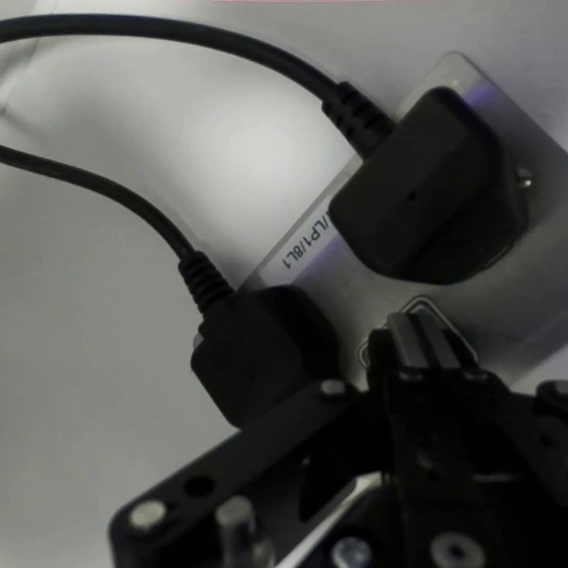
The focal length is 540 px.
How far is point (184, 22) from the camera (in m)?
0.19
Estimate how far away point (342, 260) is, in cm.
18.6
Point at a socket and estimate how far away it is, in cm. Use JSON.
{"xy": [550, 275], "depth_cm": 15.4}
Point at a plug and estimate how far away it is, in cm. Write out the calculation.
Location: (431, 188)
Edges: (375, 271), (498, 136)
Apparent size = √((498 - 375)² + (271 - 136)²) = 183 px
Real size ≈ 4.8 cm
Distance from the camera = focal length · real size / apparent size = 540 · 4.8 / 183 = 14.2 cm
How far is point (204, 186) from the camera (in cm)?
21.1
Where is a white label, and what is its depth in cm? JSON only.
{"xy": [308, 245], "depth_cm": 19.2}
